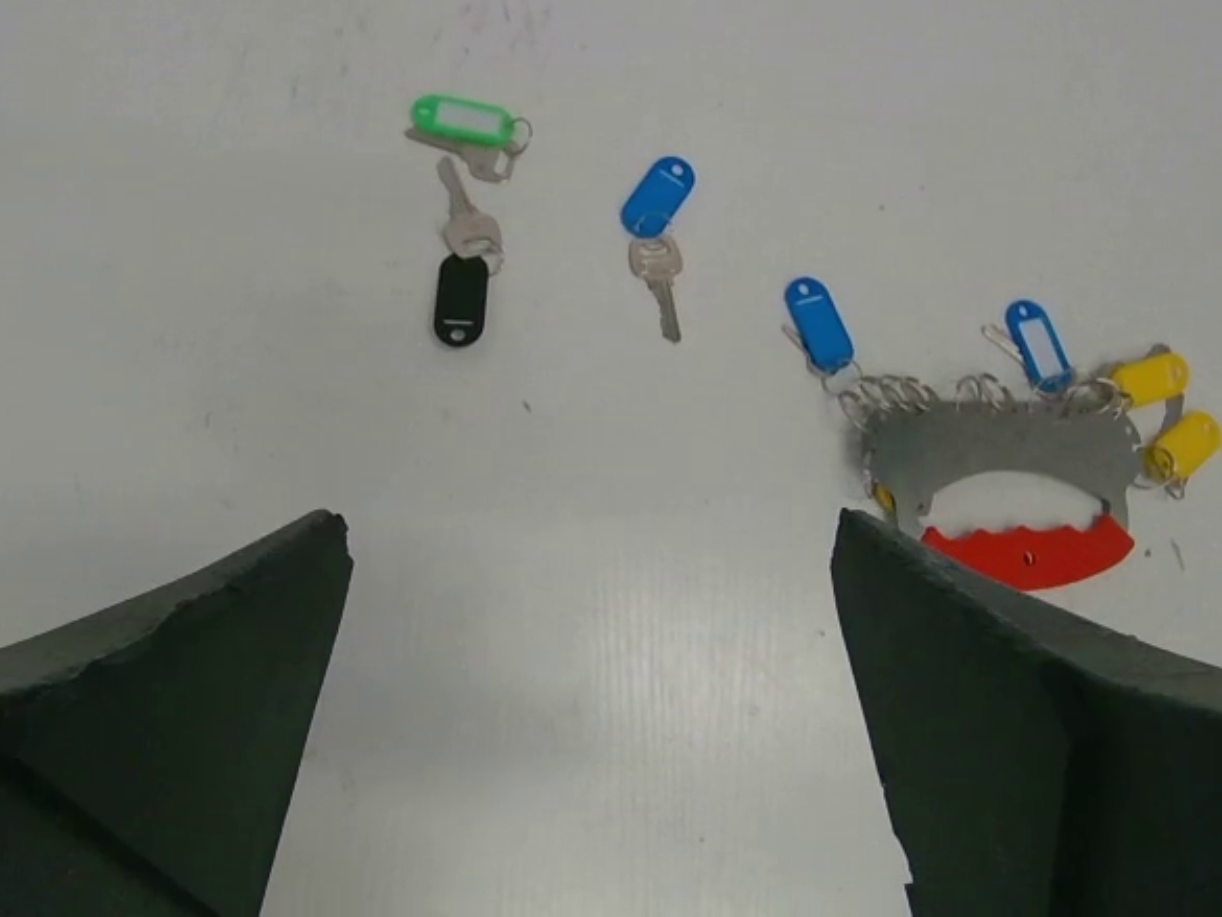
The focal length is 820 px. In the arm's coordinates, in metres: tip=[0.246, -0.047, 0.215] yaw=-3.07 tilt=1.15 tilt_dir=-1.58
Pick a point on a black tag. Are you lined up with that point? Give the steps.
Black tag: at (462, 278)
Going straight down, the gripper lands at: (511, 591)
Error right in the image ≈ -0.026 m
Error up in the image ≈ 0.135 m
Image right, in the arm's axes = (cos(yaw), sin(yaw)) = (cos(-3.07), sin(-3.07)) = (-0.997, -0.072)
Image up, in the arm's axes = (-sin(yaw), cos(yaw)) = (0.072, -0.997)
Move = error right × image right + error up × image up = -0.026 × (-0.997, -0.072) + 0.135 × (0.072, -0.997) = (0.036, -0.133) m
Goal = tip + move = (0.246, -0.047) + (0.036, -0.133) = (0.282, -0.180) m
Length of the move = √(0.036² + (-0.133)²) = 0.138 m
Lined up (within 0.02 m)? 0.138 ≥ 0.02, so no
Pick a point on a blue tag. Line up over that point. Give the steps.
Blue tag: at (663, 191)
Going straight down, the gripper lands at: (511, 591)
Error right in the image ≈ 0.066 m
Error up in the image ≈ 0.189 m
Image right, in the arm's axes = (cos(yaw), sin(yaw)) = (cos(-3.07), sin(-3.07)) = (-0.997, -0.072)
Image up, in the arm's axes = (-sin(yaw), cos(yaw)) = (0.072, -0.997)
Move = error right × image right + error up × image up = 0.066 × (-0.997, -0.072) + 0.189 × (0.072, -0.997) = (-0.052, -0.193) m
Goal = tip + move = (0.246, -0.047) + (-0.052, -0.193) = (0.194, -0.240) m
Length of the move = √((-0.052)² + (-0.193)²) = 0.200 m
Lined up before moving (within 0.02 m)? 0.200 ≥ 0.02, so no
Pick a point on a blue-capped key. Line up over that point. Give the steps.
Blue-capped key: at (826, 337)
Going straight down, the gripper lands at: (511, 591)
Error right in the image ≈ 0.144 m
Error up in the image ≈ 0.120 m
Image right, in the arm's axes = (cos(yaw), sin(yaw)) = (cos(-3.07), sin(-3.07)) = (-0.997, -0.072)
Image up, in the arm's axes = (-sin(yaw), cos(yaw)) = (0.072, -0.997)
Move = error right × image right + error up × image up = 0.144 × (-0.997, -0.072) + 0.120 × (0.072, -0.997) = (-0.135, -0.130) m
Goal = tip + move = (0.246, -0.047) + (-0.135, -0.130) = (0.111, -0.177) m
Length of the move = √((-0.135)² + (-0.130)²) = 0.187 m
Lined up before moving (within 0.02 m)? 0.187 ≥ 0.02, so no
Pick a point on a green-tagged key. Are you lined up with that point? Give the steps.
Green-tagged key: at (450, 118)
Going straight down, the gripper lands at: (511, 591)
Error right in the image ≈ -0.037 m
Error up in the image ≈ 0.217 m
Image right, in the arm's axes = (cos(yaw), sin(yaw)) = (cos(-3.07), sin(-3.07)) = (-0.997, -0.072)
Image up, in the arm's axes = (-sin(yaw), cos(yaw)) = (0.072, -0.997)
Move = error right × image right + error up × image up = -0.037 × (-0.997, -0.072) + 0.217 × (0.072, -0.997) = (0.053, -0.214) m
Goal = tip + move = (0.246, -0.047) + (0.053, -0.214) = (0.299, -0.261) m
Length of the move = √(0.053² + (-0.214)²) = 0.220 m
Lined up (within 0.02 m)? 0.220 ≥ 0.02, so no
